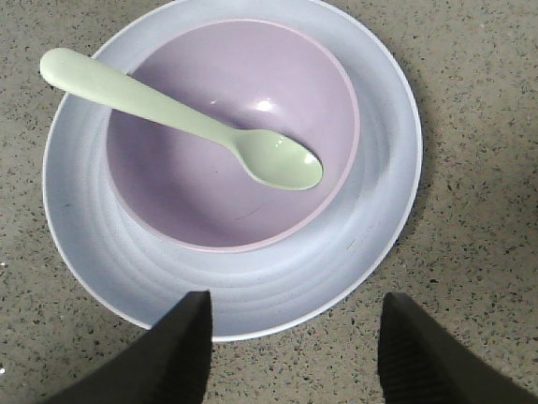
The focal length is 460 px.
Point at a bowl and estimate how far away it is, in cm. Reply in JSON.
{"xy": [253, 74], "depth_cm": 28.6}
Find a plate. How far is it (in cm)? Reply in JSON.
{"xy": [267, 290], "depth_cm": 24.6}
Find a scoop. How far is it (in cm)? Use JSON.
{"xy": [279, 163], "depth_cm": 27.1}
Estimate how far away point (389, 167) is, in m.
0.262
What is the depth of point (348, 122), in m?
0.243
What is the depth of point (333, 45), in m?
0.293
